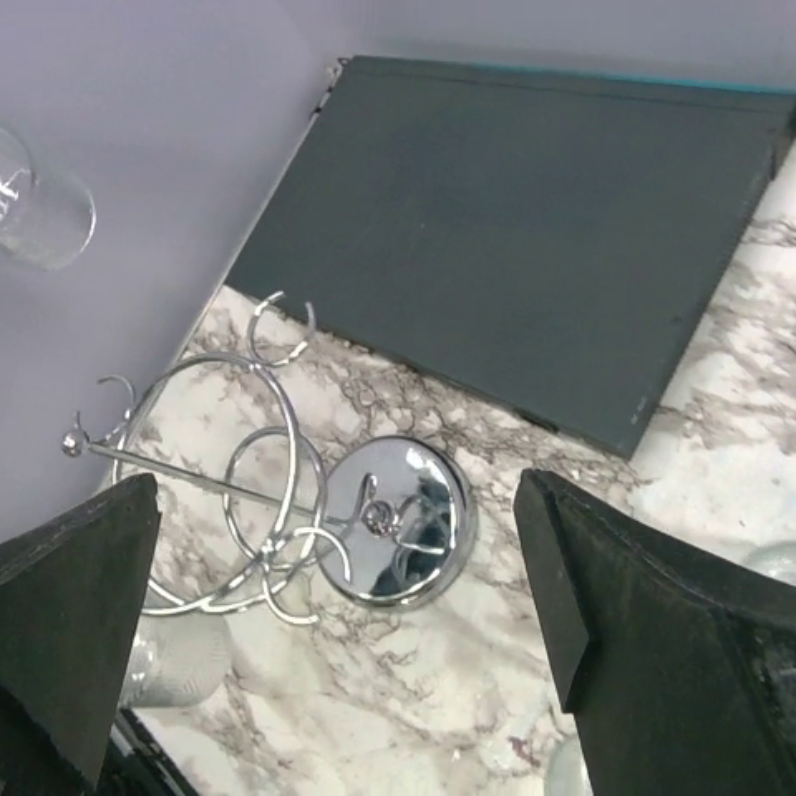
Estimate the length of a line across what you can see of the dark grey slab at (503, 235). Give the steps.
Real size ≈ 28.6 cm
Edge pixels: (441, 378), (573, 77)
Size in the image = sqrt((573 - 441)^2 + (378 - 77)^2) = 329 px
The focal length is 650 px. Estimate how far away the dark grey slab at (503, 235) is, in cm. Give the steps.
Depth = focal length * real size / size in the image = 650 * 28.6 / 329 = 56.5 cm
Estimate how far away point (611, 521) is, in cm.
10.6
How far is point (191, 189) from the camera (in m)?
0.74
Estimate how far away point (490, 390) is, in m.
0.50
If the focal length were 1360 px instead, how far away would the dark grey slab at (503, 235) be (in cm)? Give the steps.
Depth = focal length * real size / size in the image = 1360 * 28.6 / 329 = 118.2 cm
